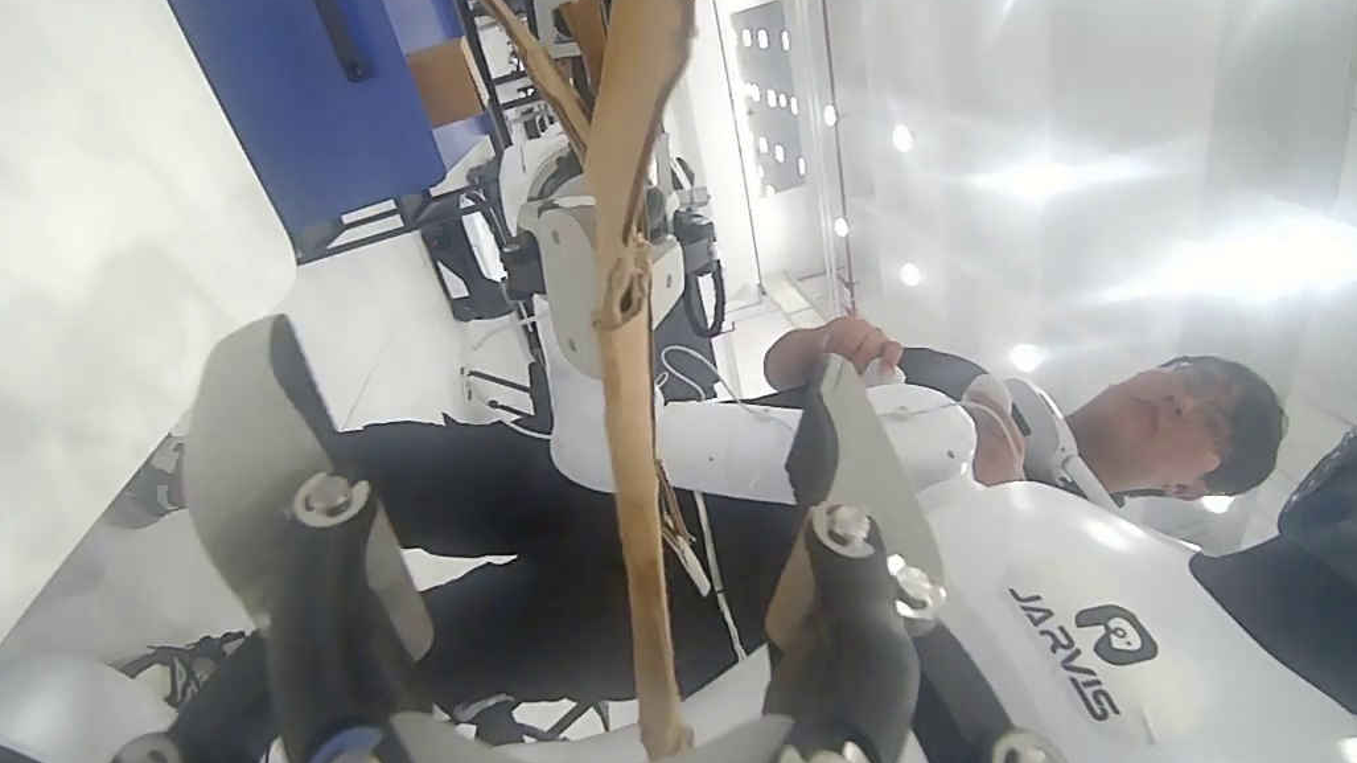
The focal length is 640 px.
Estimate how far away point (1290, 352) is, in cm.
363.4
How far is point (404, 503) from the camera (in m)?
0.966
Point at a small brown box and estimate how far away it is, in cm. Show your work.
Pixel: (443, 70)
Opposite edges: (434, 45), (460, 119)
Size in pixels = √((460 - 434)² + (119 - 45)²) = 78 px
Real size ≈ 9.0 cm
Depth = focal length · real size / size in pixels = 640 · 9.0 / 78 = 73.8 cm
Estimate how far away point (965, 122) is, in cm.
551.8
